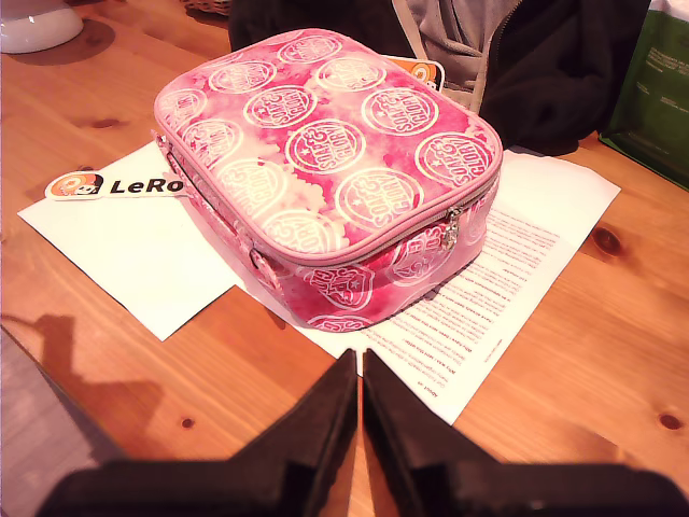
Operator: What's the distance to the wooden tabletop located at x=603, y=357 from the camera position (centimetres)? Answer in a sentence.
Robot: From the lens, the wooden tabletop located at x=603, y=357 is about 32.7 centimetres away.
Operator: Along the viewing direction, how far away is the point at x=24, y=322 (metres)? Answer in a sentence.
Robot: The estimated depth of the point at x=24, y=322 from the camera is 0.345 metres.
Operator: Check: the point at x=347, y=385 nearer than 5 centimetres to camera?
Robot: No
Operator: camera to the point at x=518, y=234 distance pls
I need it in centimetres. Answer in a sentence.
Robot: The depth of the point at x=518, y=234 is 40.5 centimetres.
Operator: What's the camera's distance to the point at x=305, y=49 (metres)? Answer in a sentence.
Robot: The point at x=305, y=49 sits 0.416 metres from the camera.
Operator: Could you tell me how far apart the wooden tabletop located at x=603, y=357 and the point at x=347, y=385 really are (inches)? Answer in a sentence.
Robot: The 3D distance between the wooden tabletop located at x=603, y=357 and the point at x=347, y=385 comes to 11.0 inches.
